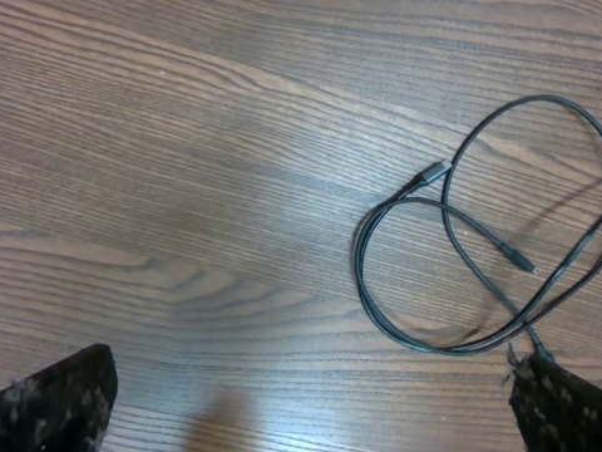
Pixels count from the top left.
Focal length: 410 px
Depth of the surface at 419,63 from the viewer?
32.4 cm.
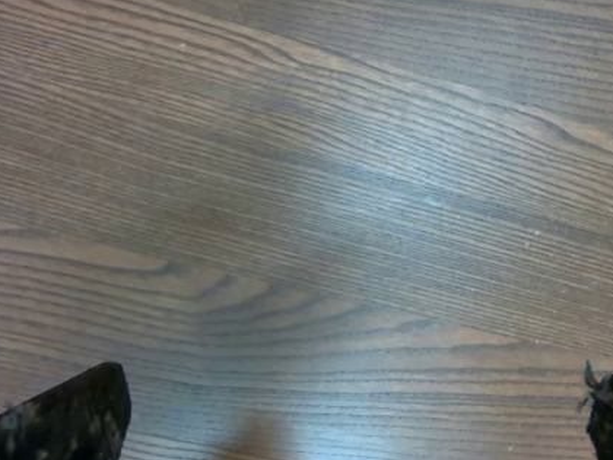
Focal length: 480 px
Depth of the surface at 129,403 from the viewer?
10.3 cm.
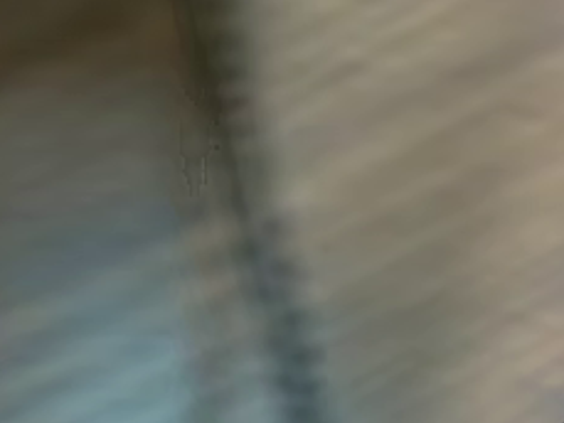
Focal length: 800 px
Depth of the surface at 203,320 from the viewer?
14.3 cm.
